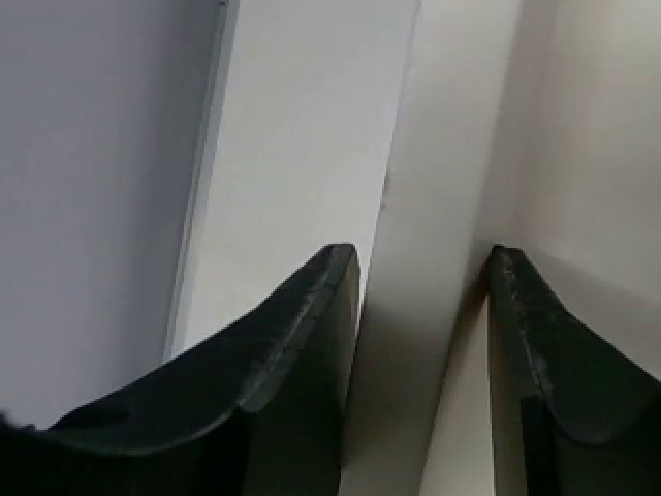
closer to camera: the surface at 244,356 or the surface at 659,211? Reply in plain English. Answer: Comparing how far the surface at 244,356 and the surface at 659,211 are from the camera, the nearer is the surface at 244,356.
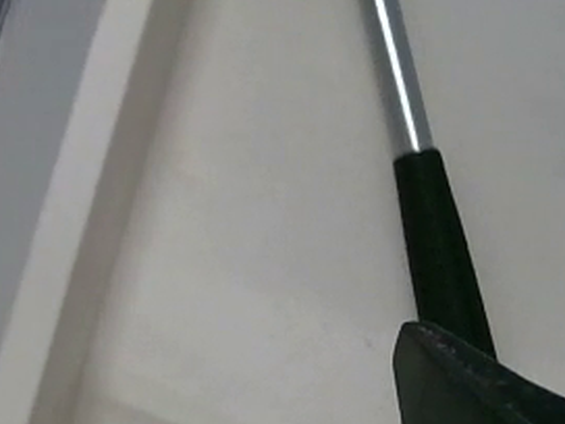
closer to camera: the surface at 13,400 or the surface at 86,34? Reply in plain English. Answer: Comparing how far the surface at 13,400 and the surface at 86,34 are from the camera, the nearer is the surface at 13,400.
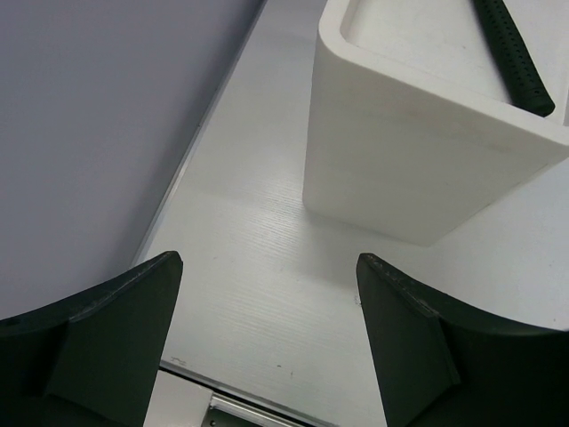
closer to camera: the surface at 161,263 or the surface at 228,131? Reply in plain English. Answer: Comparing how far the surface at 161,263 and the surface at 228,131 are from the camera, the nearer is the surface at 161,263.
